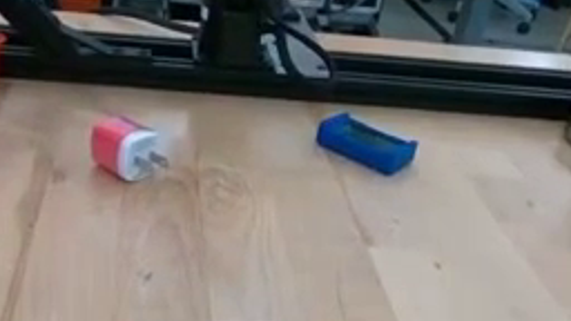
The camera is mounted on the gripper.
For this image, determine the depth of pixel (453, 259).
About 426 millimeters from the camera.
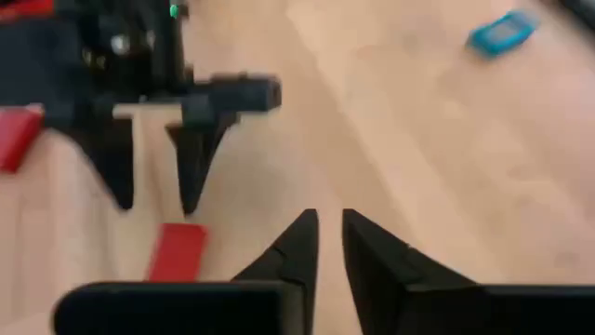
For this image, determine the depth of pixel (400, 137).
About 289 millimeters from the camera.
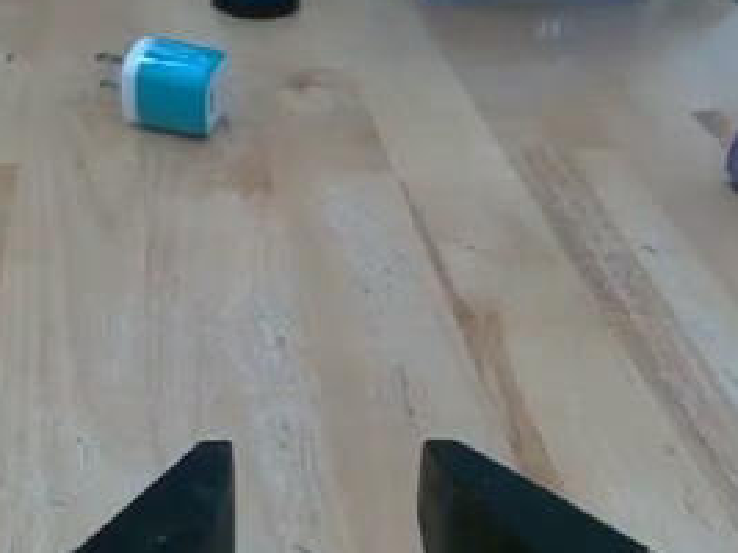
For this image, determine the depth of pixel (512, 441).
About 243 millimeters from the camera.
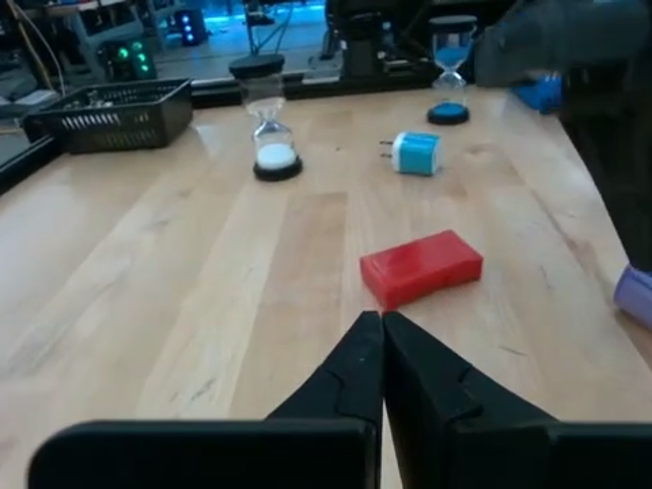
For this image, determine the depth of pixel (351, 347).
About 84 millimeters from the camera.
